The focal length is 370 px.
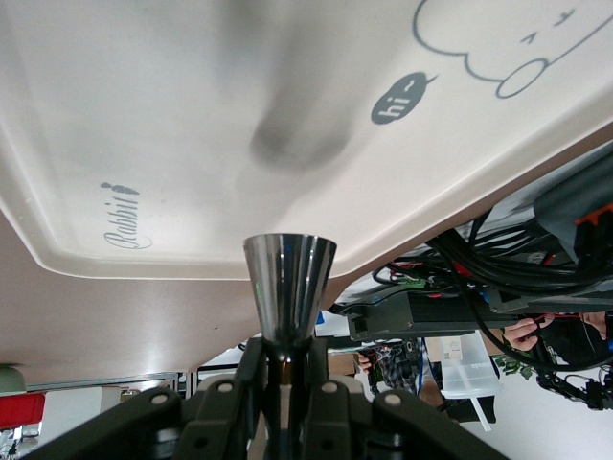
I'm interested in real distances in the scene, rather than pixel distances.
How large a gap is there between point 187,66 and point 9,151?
0.082m

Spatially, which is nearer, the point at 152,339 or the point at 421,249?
the point at 421,249

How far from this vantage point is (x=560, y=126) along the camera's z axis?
0.160 meters

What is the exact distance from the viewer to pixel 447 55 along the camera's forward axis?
12.2 centimetres

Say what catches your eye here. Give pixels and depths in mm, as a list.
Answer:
- shiny metal cone-shaped cup [288,287]: 142 mm

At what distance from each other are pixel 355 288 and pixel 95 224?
337 mm

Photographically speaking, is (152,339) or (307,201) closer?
(307,201)

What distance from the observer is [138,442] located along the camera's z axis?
10.1cm

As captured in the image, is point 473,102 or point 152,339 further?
point 152,339

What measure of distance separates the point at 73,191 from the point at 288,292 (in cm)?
11.5

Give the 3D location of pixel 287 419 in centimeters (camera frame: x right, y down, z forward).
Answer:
(-0.8, 6.7, 13.3)

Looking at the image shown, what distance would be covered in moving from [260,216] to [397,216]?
89mm

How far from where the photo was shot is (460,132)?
164mm

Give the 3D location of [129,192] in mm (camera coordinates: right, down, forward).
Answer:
(-87, -20, 179)

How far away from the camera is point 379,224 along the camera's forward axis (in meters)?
0.254

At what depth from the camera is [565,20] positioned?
0.376 ft

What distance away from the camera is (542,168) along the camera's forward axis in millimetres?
206

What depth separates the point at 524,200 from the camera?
0.894 ft
